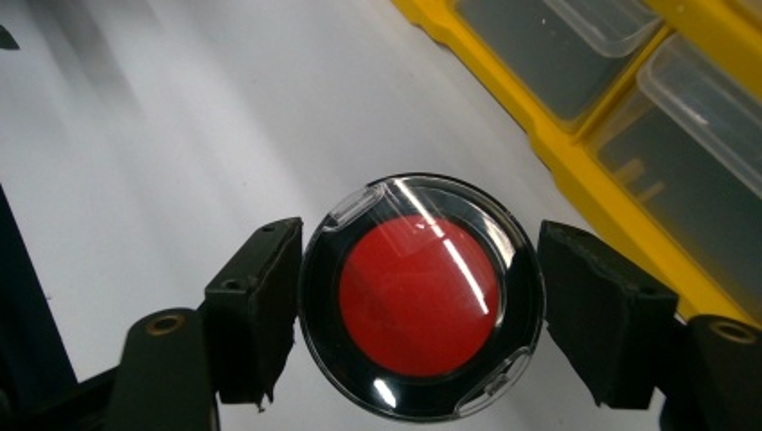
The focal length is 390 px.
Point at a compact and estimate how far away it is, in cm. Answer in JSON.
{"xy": [421, 293], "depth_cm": 8.1}
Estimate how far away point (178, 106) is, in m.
0.257
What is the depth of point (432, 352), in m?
0.079
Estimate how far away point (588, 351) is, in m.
0.075
